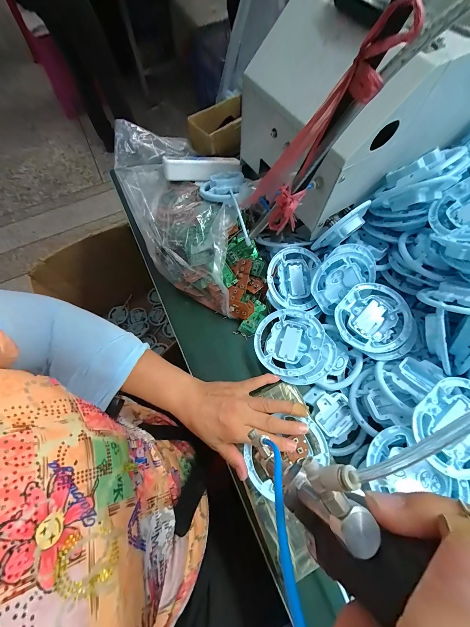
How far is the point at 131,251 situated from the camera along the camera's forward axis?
77.6 centimetres

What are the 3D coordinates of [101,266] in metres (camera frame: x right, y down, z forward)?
(-0.431, -0.153, 0.784)

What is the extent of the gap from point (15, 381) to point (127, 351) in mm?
135

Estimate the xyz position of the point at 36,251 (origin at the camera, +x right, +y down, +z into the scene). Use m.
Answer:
(-1.098, -0.341, 1.343)

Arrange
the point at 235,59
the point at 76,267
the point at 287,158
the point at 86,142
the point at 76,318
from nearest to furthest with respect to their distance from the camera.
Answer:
the point at 287,158, the point at 76,318, the point at 235,59, the point at 76,267, the point at 86,142

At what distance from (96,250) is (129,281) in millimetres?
183

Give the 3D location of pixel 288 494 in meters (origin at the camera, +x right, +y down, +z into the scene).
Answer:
(0.030, 0.101, 0.135)

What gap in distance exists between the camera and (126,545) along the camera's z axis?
0.595 feet

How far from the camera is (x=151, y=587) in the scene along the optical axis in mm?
211

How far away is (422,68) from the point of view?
0.235 meters

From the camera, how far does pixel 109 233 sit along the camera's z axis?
82.8 cm

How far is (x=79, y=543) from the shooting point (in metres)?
0.156

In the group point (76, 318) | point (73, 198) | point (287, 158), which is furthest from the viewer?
point (73, 198)

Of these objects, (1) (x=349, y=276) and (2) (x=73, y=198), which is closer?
(1) (x=349, y=276)

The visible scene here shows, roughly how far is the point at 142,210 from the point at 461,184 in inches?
19.53

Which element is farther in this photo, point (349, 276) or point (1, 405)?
point (349, 276)

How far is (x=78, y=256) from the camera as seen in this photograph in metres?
0.790

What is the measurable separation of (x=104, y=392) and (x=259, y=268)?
0.963ft

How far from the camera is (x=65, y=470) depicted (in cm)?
16.5

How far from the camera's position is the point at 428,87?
0.256m

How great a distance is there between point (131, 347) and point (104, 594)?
0.219 metres

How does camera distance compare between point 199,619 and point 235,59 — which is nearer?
point 199,619

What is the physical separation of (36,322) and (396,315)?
1.573 feet
